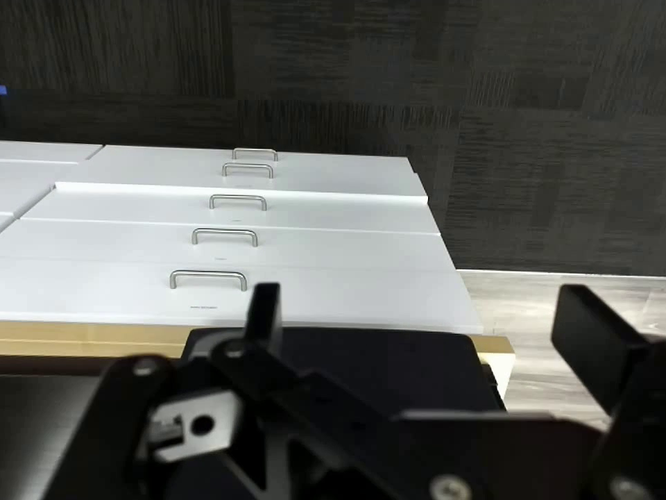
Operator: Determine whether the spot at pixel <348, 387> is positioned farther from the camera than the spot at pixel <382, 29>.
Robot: no
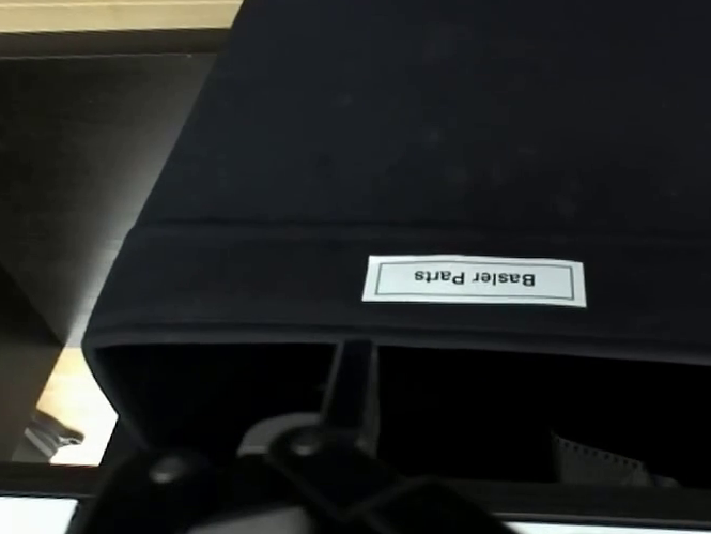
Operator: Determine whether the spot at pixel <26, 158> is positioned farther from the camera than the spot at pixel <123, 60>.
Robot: yes
